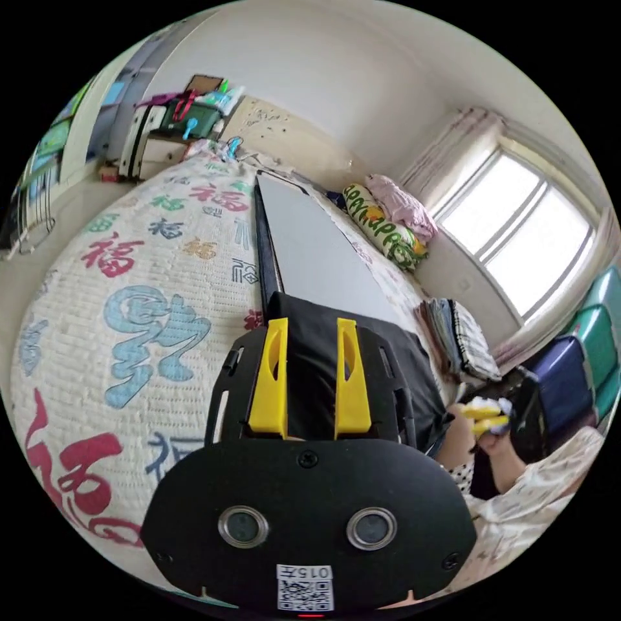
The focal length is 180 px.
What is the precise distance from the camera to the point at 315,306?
1.177ft

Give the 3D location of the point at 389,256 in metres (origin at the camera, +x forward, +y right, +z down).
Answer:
(1.442, 0.665, -0.527)

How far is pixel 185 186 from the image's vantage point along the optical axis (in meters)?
0.446

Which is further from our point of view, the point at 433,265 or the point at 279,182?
the point at 433,265

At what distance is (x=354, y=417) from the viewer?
0.063 meters

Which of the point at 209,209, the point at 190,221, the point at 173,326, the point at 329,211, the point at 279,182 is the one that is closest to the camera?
the point at 173,326

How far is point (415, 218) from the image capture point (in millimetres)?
1247

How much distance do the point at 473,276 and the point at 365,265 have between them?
1259 millimetres

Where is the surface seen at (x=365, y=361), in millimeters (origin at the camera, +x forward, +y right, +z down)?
(86, 26, 22)

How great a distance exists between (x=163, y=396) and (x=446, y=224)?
8.481 ft

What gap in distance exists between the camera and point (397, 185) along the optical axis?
154.5 cm

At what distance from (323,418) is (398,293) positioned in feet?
2.794

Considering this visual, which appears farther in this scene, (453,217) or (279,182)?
(453,217)

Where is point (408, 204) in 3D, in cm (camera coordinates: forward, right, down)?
(125.1, 82.4, -97.0)

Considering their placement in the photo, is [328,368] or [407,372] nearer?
[328,368]

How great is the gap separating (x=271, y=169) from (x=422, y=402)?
1.864 m

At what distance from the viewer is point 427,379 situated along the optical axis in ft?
1.507

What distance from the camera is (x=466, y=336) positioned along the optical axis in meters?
0.662

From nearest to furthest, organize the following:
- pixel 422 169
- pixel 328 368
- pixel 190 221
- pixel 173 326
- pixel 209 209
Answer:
pixel 173 326, pixel 328 368, pixel 190 221, pixel 209 209, pixel 422 169

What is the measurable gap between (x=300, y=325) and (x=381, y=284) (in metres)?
0.632

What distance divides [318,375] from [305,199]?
3.788 ft

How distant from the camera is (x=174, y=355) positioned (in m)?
0.192

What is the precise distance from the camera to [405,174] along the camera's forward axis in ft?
5.421
